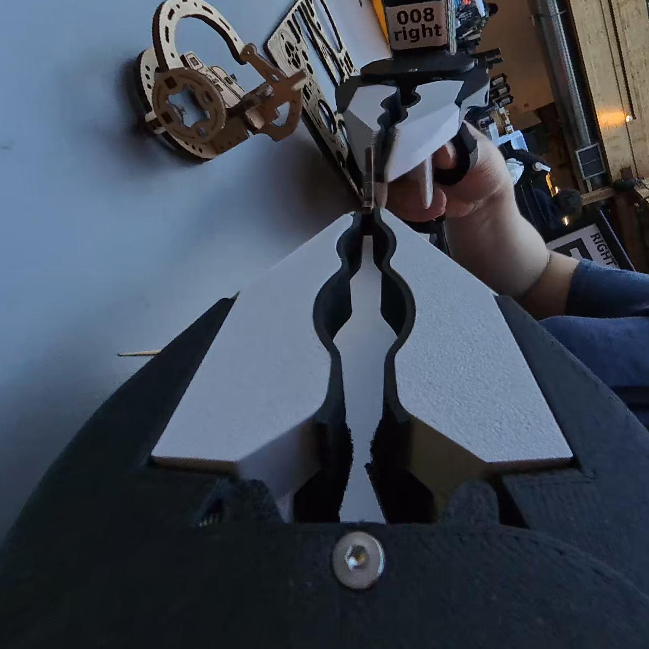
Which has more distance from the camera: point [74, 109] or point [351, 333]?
Point [351, 333].

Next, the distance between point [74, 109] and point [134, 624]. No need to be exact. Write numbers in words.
Twelve centimetres.

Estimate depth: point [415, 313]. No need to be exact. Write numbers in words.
Nine centimetres.

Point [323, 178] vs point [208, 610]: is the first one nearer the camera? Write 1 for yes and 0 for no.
0

